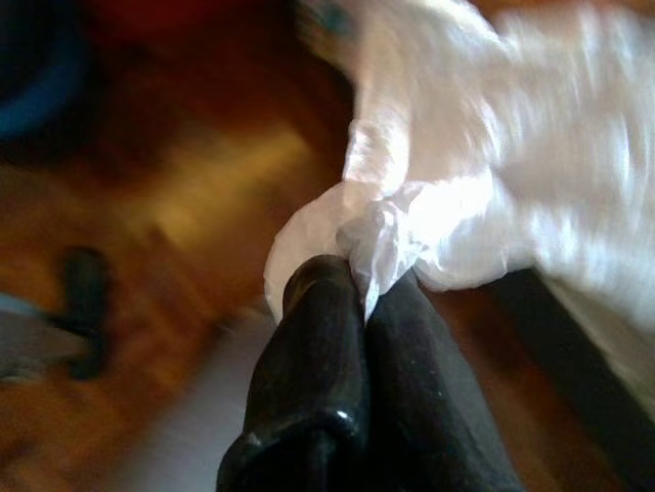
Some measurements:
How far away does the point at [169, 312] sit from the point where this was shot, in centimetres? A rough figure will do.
Approx. 72 centimetres.

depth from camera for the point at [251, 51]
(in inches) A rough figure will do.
Approx. 34 inches.

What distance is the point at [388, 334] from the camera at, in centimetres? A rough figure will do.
Approx. 6 centimetres.

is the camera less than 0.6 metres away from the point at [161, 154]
No.

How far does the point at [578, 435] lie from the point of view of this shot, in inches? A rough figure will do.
Approx. 33 inches.

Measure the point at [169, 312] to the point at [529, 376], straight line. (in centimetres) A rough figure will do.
Approx. 73 centimetres.

